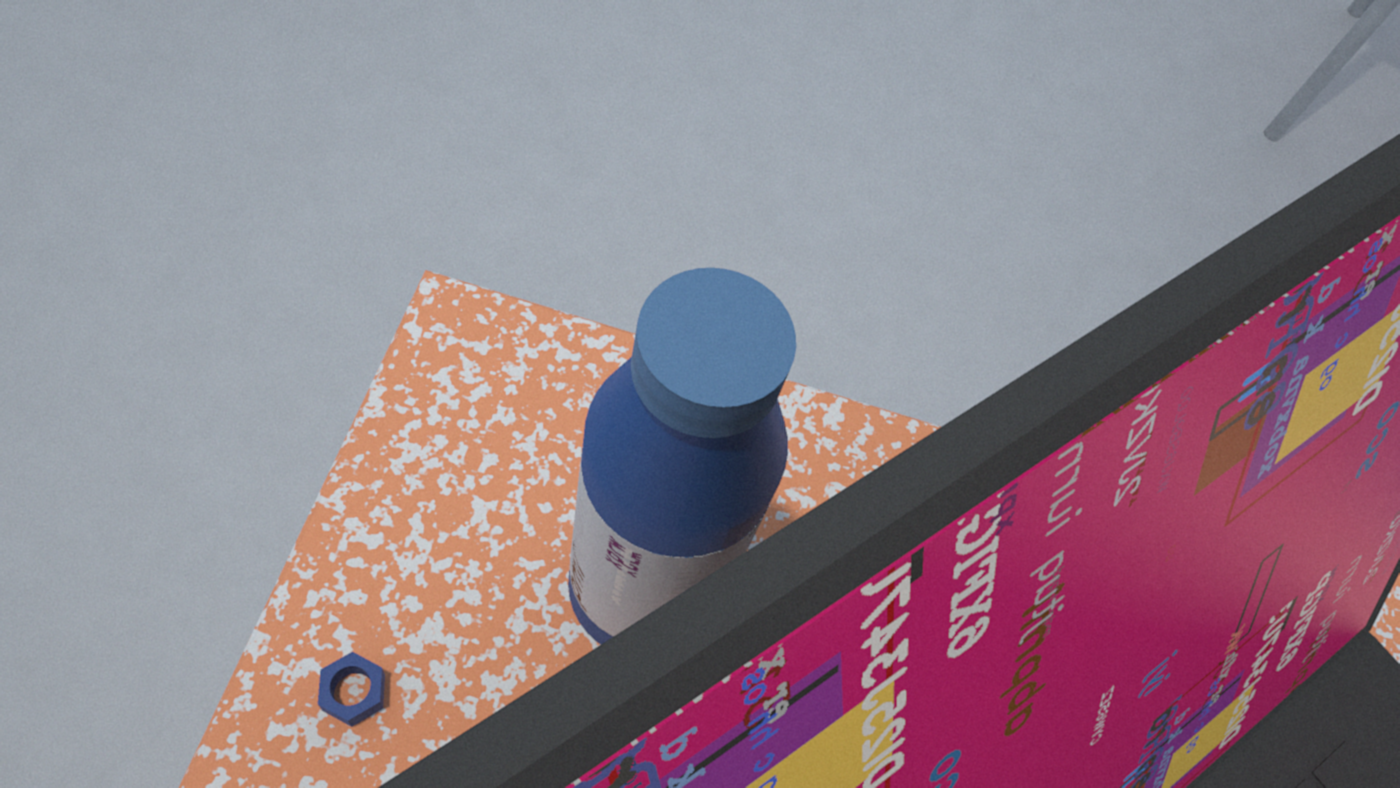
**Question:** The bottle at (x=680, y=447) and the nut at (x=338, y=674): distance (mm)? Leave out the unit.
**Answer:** 144

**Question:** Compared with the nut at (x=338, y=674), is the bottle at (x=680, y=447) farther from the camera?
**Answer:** no

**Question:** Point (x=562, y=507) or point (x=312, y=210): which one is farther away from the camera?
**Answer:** point (x=312, y=210)

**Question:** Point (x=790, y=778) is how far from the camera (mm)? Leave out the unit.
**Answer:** 158

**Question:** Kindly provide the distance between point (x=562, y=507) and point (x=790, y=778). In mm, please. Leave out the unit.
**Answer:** 196

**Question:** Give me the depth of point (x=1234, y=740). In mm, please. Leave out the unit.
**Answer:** 316

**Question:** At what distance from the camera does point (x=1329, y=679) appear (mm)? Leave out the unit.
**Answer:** 340

